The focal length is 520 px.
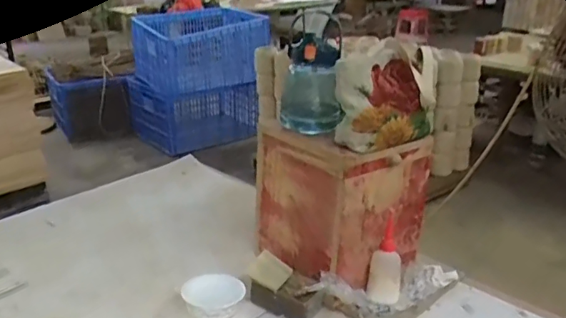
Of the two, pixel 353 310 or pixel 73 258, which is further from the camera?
pixel 73 258

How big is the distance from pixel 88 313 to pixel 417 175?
671mm

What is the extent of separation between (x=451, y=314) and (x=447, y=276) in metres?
0.10

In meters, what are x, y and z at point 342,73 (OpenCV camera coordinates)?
(0.100, -0.143, 0.865)

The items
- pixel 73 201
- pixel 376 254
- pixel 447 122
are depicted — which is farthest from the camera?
pixel 447 122

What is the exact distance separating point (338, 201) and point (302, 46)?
29.3 centimetres

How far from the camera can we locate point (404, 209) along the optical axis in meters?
1.01

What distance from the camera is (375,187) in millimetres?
946

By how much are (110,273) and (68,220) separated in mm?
284

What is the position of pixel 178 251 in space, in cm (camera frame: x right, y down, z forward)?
(-22.7, 20.1, 111.9)

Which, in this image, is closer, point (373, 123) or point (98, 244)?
point (373, 123)

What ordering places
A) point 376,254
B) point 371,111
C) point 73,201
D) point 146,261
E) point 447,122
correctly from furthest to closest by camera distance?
point 447,122 → point 73,201 → point 146,261 → point 376,254 → point 371,111

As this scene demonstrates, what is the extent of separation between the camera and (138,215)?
1.29 m

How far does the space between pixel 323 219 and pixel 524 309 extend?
447 millimetres

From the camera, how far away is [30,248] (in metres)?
1.15

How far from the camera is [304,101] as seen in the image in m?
1.02

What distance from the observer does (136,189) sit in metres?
1.42

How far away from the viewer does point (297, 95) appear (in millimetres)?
1012

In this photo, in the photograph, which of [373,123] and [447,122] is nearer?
[373,123]

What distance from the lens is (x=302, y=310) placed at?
929 mm

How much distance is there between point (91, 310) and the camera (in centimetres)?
94.0

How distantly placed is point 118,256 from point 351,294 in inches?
21.52

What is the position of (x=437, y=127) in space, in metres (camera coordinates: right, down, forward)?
(0.808, -0.164, 2.706)
